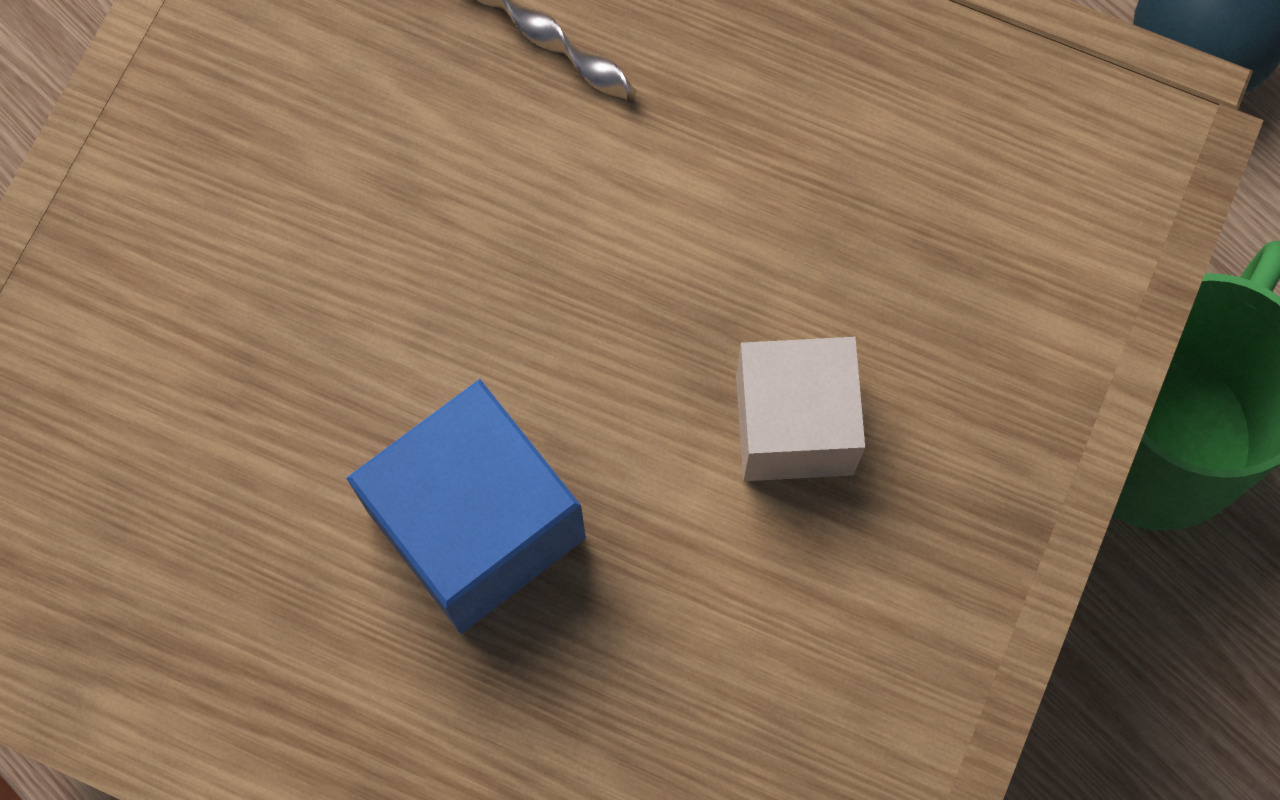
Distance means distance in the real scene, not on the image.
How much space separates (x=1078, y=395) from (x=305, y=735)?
0.230 m

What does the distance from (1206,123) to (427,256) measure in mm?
228

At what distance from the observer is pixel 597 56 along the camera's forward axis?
564 millimetres

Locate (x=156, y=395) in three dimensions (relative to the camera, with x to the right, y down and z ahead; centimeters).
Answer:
(-13.5, -0.1, 54.1)

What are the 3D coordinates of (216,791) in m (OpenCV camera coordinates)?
(-0.111, 0.103, 0.511)

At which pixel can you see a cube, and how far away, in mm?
(799,408), 508 mm

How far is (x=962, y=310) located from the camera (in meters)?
0.547

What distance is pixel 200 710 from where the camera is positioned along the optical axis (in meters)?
0.517

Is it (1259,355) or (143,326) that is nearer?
(143,326)

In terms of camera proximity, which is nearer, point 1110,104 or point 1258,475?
point 1110,104

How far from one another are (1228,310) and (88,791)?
49.9cm

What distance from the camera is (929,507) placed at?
0.532 meters

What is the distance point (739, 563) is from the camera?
1.731ft

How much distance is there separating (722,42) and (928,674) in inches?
7.59

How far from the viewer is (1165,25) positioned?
32.55 inches

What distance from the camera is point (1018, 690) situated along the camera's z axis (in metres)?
0.517

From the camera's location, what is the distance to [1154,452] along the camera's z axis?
733mm

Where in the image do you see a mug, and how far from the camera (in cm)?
[1213,405], 83.0 cm

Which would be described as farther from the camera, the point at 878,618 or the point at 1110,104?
the point at 1110,104
